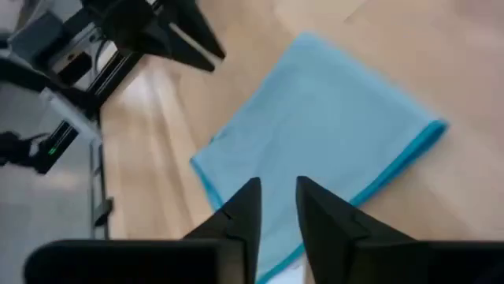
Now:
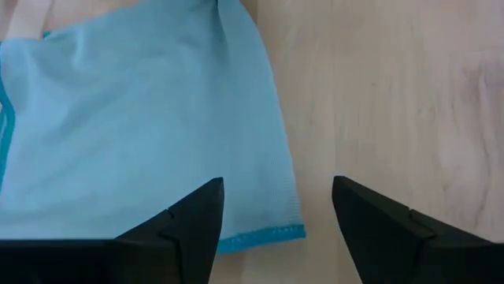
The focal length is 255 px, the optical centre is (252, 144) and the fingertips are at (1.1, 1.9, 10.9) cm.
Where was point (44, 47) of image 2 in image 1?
[216, 146]
